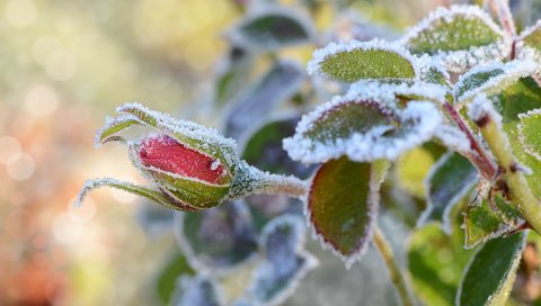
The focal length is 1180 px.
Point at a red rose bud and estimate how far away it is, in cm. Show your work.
Location: (180, 160)
Edge pixels: (141, 145), (229, 177)
Span in pixels = sqrt((229 - 141)**2 + (177 - 145)**2) = 94 px
Physical span ~ 1.9 cm
Distance from the camera = focal length * physical span / span in pixels = 1180 * 1.9 / 94 = 23.9 cm
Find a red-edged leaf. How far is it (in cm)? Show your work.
Location: (345, 205)
Edge pixels: (346, 266), (351, 161)
Span in pixels = sqrt((351 - 346)**2 + (266 - 161)**2) = 105 px
Physical span ~ 2.1 cm
Distance from the camera = focal length * physical span / span in pixels = 1180 * 2.1 / 105 = 23.6 cm
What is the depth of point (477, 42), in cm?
27.5
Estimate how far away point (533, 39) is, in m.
0.270
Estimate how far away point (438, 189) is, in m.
0.310
